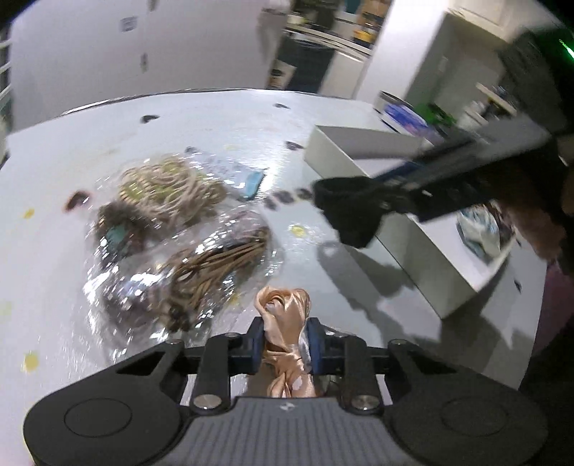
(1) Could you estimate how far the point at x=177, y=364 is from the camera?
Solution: 79 mm.
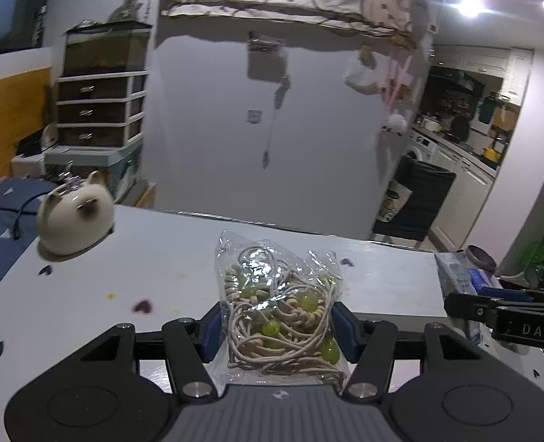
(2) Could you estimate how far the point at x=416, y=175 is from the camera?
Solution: 1255 mm.
